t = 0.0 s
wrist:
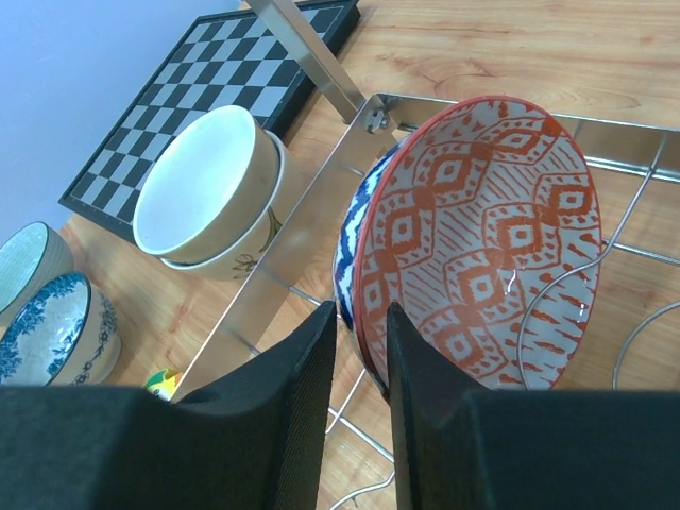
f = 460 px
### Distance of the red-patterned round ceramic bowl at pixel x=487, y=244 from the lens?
About 19.6 cm

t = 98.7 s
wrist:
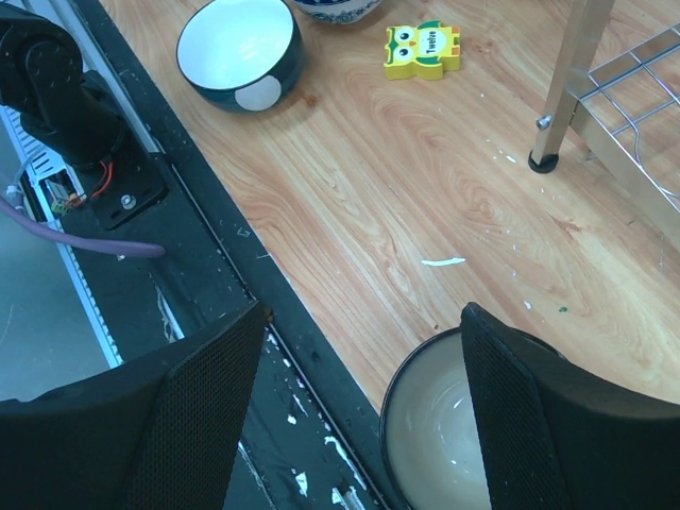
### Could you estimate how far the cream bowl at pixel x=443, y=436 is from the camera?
About 30.2 cm

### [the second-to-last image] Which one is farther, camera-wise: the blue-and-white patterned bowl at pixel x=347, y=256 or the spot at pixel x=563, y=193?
The spot at pixel x=563, y=193

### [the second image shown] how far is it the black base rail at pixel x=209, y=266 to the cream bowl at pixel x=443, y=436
About 24.0 cm

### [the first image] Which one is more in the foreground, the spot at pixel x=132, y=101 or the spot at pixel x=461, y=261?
The spot at pixel x=461, y=261

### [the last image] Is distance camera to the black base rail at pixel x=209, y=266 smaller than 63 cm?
Yes

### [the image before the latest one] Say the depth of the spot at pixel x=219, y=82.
About 51.7 cm

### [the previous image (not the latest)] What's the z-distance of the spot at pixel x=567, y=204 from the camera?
About 17.6 cm

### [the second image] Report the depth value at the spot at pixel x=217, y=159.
About 45.0 cm

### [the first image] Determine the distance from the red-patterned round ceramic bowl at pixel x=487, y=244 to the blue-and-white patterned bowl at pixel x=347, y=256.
About 8.9 cm

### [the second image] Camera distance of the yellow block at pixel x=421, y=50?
About 41.0 cm

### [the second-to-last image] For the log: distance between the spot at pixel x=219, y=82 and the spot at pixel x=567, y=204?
About 44.2 cm

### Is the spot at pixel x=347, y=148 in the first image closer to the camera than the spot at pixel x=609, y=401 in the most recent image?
No

